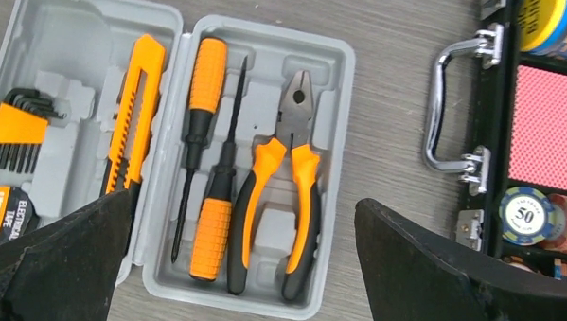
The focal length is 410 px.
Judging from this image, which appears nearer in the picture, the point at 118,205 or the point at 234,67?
the point at 118,205

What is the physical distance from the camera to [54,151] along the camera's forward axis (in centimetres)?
26.9

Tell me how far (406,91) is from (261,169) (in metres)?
0.14

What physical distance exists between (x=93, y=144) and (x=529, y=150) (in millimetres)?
320

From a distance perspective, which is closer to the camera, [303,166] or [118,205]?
[118,205]

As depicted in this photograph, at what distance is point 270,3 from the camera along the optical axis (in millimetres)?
329

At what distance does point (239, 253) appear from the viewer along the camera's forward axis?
27.1 cm

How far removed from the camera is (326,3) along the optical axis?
33.6 centimetres

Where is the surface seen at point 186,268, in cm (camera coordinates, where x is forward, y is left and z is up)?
(27.6, 6.7, -7.4)

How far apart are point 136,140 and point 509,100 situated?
262mm

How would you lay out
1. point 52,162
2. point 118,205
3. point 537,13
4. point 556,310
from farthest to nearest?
point 537,13 > point 52,162 > point 118,205 > point 556,310

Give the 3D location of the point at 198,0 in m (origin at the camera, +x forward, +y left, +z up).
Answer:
(0.320, 0.068, 0.127)

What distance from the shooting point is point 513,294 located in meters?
0.07

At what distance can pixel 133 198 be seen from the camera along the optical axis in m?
0.27

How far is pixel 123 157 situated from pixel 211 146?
0.06m

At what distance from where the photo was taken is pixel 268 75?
308 mm

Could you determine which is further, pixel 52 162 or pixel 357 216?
pixel 52 162

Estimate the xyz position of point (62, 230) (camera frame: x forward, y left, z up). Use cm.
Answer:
(10.0, 5.7, -1.8)

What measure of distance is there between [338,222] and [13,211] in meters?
0.23

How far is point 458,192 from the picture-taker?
32.8 cm

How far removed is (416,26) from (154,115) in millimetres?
223

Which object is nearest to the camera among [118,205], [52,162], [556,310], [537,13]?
[556,310]

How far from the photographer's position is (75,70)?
11.59 inches
